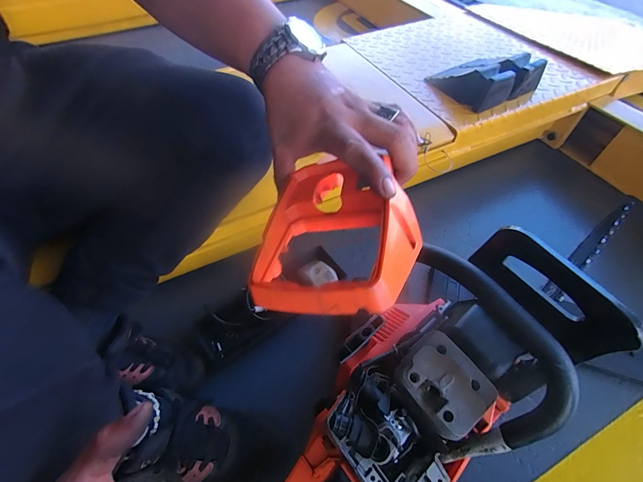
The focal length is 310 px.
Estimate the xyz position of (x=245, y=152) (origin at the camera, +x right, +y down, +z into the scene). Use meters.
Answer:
(-0.104, -0.121, 0.425)

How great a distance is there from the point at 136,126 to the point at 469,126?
23.36 inches

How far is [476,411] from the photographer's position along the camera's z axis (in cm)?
31.8

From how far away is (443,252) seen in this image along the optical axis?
1.104 ft

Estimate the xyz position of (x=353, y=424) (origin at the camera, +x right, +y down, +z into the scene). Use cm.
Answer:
(3.2, 18.5, 31.3)

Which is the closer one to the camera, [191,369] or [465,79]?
[191,369]

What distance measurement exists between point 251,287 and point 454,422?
250mm

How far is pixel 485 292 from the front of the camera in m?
0.308

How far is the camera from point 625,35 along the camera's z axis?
1.274m

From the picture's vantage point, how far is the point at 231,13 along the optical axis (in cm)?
28.5

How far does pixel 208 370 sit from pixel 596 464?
0.603 meters

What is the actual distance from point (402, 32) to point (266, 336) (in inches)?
35.88

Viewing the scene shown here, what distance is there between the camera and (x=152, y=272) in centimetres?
40.4

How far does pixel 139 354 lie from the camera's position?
1.489ft

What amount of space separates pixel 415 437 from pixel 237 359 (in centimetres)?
32.2

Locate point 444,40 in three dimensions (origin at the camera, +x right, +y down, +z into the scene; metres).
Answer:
(0.342, -0.560, 0.865)

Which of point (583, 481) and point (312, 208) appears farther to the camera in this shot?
point (583, 481)

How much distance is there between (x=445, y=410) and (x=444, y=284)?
1.118 feet

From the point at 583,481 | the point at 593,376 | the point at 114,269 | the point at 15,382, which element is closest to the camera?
the point at 15,382

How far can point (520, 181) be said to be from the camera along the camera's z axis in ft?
2.751

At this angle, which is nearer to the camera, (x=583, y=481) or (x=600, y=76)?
(x=583, y=481)

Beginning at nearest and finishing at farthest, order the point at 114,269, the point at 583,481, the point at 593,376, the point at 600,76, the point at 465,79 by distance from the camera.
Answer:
the point at 114,269, the point at 583,481, the point at 593,376, the point at 465,79, the point at 600,76

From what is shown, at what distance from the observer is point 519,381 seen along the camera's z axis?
36.8cm
